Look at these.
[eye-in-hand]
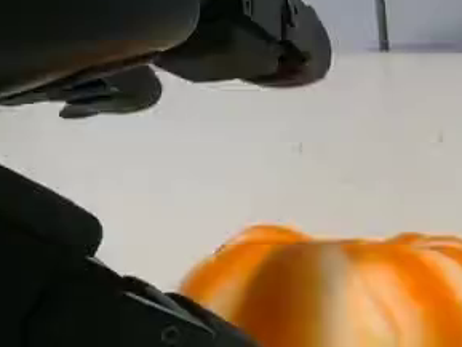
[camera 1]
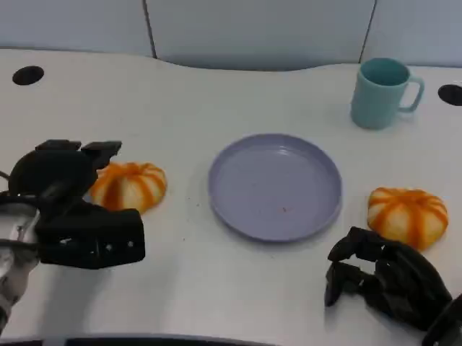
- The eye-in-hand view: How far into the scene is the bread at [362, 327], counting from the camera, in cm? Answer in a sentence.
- I'd say 17.3 cm.
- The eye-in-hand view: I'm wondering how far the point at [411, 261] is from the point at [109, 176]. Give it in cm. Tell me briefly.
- Looks like 25.6 cm.
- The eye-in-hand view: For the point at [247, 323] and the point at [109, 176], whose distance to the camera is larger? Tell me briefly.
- Looks like the point at [109, 176].
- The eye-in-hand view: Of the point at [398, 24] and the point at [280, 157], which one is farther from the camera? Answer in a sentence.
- The more distant is the point at [398, 24].
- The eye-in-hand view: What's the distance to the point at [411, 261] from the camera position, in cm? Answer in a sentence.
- The camera is 18.9 cm from the point at [411, 261].
